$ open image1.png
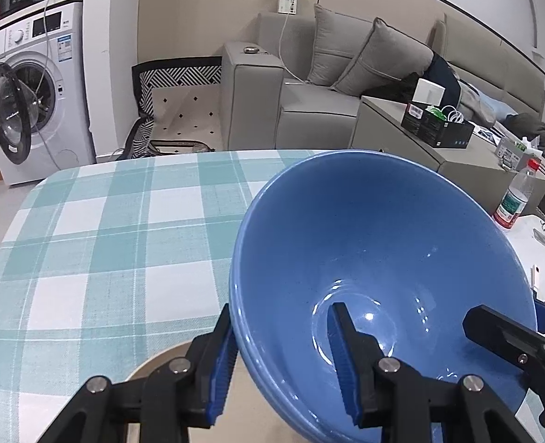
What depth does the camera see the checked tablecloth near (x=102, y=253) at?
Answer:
30.5 cm.
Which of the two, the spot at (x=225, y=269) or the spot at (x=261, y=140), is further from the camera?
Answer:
The spot at (x=261, y=140).
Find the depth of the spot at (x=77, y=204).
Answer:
36.7 cm.
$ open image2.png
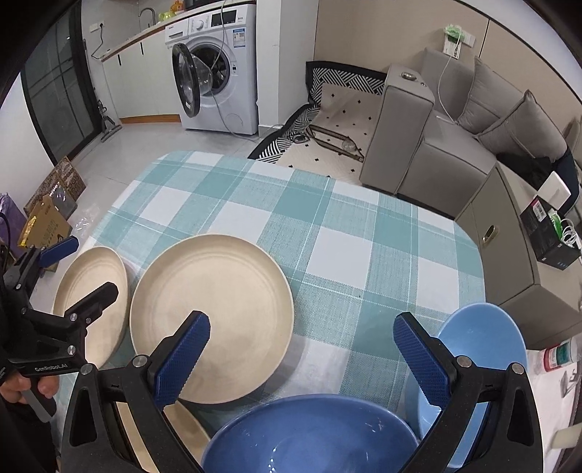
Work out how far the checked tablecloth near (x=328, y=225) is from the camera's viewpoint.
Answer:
31.5 cm.
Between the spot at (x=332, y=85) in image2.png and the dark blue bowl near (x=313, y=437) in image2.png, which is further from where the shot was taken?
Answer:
The spot at (x=332, y=85) in image2.png.
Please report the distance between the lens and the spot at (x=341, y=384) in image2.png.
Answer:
20.8 cm.
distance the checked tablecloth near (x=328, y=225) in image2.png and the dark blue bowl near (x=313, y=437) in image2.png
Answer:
26.4 cm.
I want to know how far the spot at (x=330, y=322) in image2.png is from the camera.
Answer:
24.5 cm.
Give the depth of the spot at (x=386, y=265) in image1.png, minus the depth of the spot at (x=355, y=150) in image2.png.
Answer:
-98.2 cm.
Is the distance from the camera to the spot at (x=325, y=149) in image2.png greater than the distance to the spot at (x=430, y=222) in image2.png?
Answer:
Yes.
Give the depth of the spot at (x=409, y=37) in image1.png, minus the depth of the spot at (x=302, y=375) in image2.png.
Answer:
86.9 cm.
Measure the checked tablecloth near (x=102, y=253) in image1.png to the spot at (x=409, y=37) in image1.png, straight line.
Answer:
151.2 cm.
